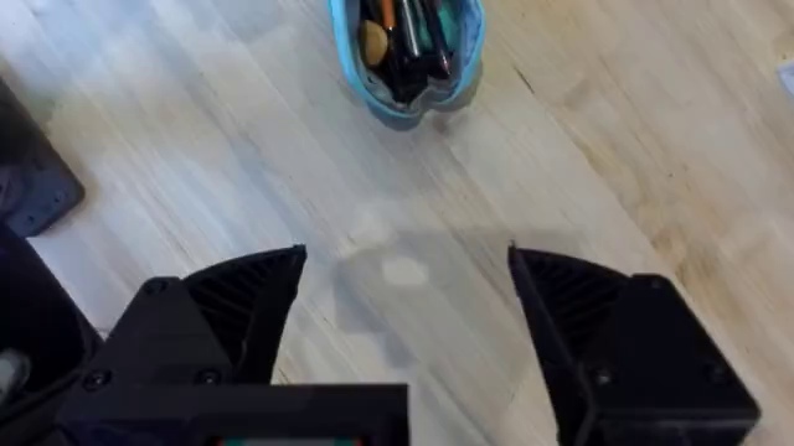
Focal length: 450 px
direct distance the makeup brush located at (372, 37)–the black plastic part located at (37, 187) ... 13 inches
